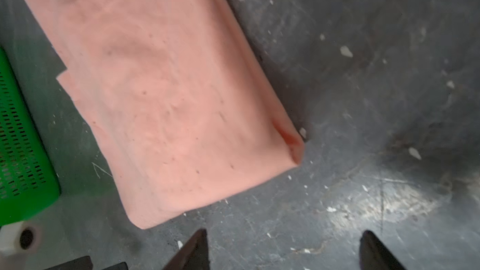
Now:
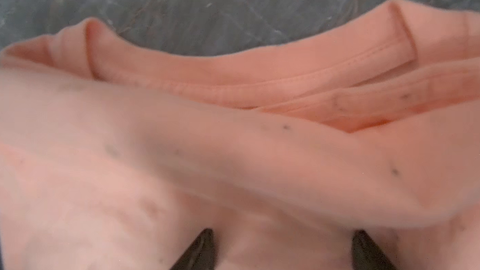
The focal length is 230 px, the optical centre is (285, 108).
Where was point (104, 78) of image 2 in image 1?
out of view
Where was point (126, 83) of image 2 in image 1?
out of view
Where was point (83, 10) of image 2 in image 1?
out of view
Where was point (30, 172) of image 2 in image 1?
out of view
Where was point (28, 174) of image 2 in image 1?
out of view
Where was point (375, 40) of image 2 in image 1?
out of view
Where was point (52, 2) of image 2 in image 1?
out of view
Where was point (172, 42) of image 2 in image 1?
out of view
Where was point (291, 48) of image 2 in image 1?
out of view
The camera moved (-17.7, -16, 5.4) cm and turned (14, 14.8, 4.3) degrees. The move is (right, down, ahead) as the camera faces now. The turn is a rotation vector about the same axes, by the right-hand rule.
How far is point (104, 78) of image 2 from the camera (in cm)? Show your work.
In image 1: out of view, so can't triangulate
Estimated depth: about 12.3 cm
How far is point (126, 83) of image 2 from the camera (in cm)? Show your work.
In image 1: out of view, so can't triangulate
Estimated depth: about 12.2 cm
